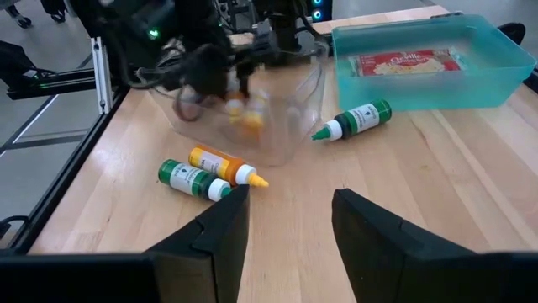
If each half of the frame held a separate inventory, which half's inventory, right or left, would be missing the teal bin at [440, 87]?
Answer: Left
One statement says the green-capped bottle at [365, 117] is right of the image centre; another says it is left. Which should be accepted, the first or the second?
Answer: The first
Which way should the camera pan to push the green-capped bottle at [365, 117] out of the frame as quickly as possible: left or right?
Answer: Left
